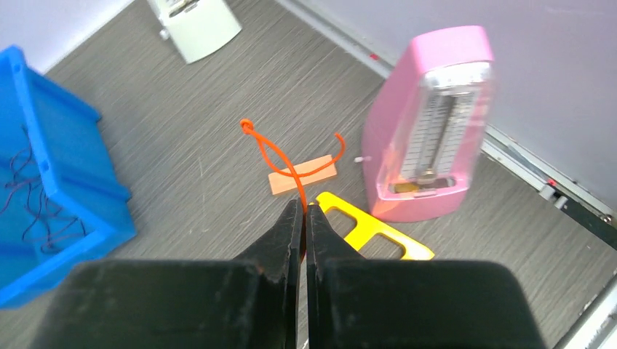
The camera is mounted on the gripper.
Please tell me whether the spot at pixel x=125, y=107 or the spot at pixel x=519, y=189 is farther from the camera. -> Of the spot at pixel x=125, y=107 and the spot at pixel x=519, y=189, the one with the larger depth is the spot at pixel x=125, y=107.
I need the actual distance from the spot at pixel x=128, y=164 to the spot at pixel x=504, y=142, not the on-screen one. -> The segment joining the spot at pixel x=128, y=164 and the spot at pixel x=504, y=142 has a length of 0.468 meters.
Depth of the spot at pixel x=128, y=164 from the viewer? -> From the lens, the spot at pixel x=128, y=164 is about 0.410 meters away.
I want to know how far the spot at pixel x=271, y=119 is from the camera. -> Seen from the camera, the spot at pixel x=271, y=119 lies at a depth of 0.397 meters.
whats closer to the camera the spot at pixel x=68, y=59 or the spot at pixel x=588, y=293 -> Looking at the spot at pixel x=68, y=59 and the spot at pixel x=588, y=293, what sits nearer the lens is the spot at pixel x=588, y=293.
What depth would a depth sensor at the camera report for the spot at pixel x=504, y=142? -> From the lens, the spot at pixel x=504, y=142 is about 0.365 meters away.
